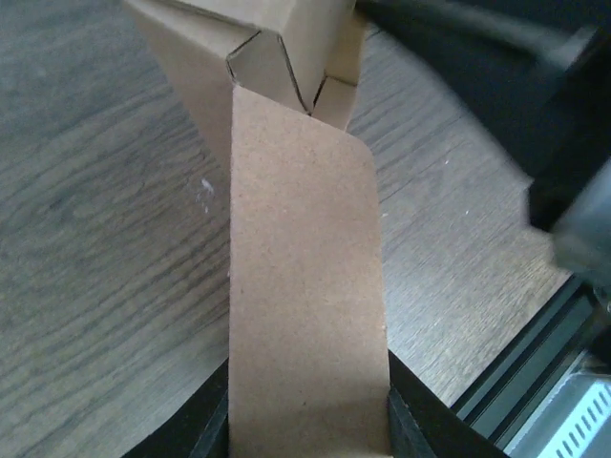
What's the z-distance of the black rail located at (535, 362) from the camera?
about 347mm
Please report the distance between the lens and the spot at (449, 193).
about 336mm
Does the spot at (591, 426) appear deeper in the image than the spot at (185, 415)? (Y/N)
Y
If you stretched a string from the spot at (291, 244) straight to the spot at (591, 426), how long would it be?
about 442mm
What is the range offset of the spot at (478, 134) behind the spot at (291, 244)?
about 282mm
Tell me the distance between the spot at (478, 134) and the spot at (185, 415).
about 368mm
